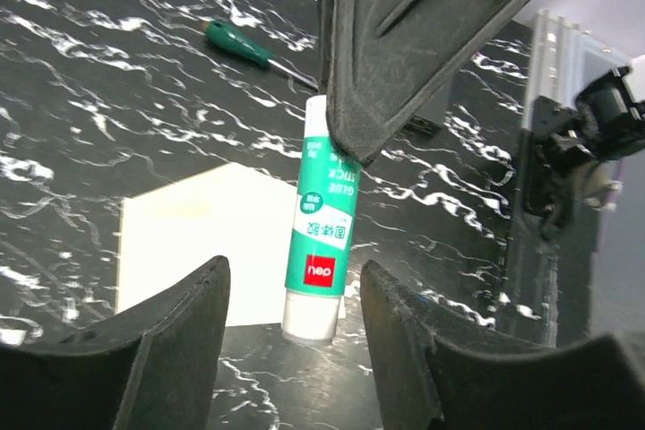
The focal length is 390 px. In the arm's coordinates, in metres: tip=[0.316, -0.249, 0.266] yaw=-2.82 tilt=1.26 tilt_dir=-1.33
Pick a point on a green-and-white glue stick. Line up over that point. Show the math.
Green-and-white glue stick: at (320, 224)
Where the gripper would land: (293, 264)
Offset right in the image ≈ 0.000 m
Offset up in the image ≈ 0.002 m
Image right, in the arm's axes = (cos(yaw), sin(yaw)) = (cos(-2.82), sin(-2.82)) = (-0.949, -0.316)
Image up, in the arm's axes = (-sin(yaw), cos(yaw)) = (0.316, -0.949)
Move = offset right × image right + offset up × image up = 0.000 × (-0.949, -0.316) + 0.002 × (0.316, -0.949) = (0.001, -0.002) m
New position = tip + move = (0.316, -0.249) + (0.001, -0.002) = (0.317, -0.251) m
Length of the move = √(0.001² + (-0.002)²) = 0.002 m
Already lined up (within 0.02 m)? 0.002 < 0.02, so yes
